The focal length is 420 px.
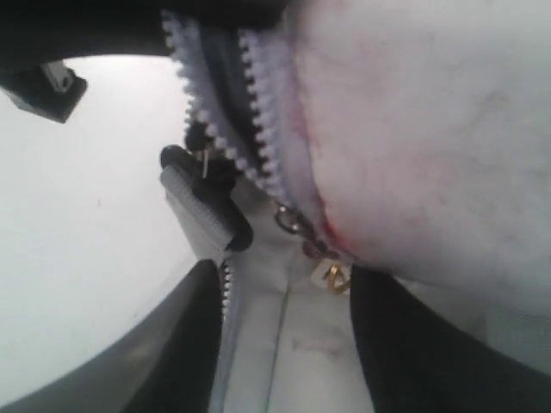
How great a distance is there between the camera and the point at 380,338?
9.1cm

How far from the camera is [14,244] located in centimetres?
33.8

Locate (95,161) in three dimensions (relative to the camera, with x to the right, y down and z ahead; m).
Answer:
(-0.140, -0.021, 0.333)

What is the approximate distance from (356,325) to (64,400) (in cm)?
7.4

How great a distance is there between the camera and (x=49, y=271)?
317 mm

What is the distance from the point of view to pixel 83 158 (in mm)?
338

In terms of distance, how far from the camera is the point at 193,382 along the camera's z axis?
88 mm

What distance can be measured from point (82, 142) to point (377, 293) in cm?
31.3

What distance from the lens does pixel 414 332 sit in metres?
0.08

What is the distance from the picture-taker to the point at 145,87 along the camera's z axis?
1.110 feet

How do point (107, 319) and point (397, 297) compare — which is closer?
point (397, 297)

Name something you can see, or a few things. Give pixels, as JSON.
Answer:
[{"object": "black clip", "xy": [232, 220]}]

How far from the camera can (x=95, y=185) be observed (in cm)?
32.6

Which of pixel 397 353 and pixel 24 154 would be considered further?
pixel 24 154

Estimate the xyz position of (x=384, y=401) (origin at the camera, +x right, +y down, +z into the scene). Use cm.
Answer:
(2.3, 4.5, 9.0)

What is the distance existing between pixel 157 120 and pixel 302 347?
0.21 m

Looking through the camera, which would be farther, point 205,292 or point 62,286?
point 62,286
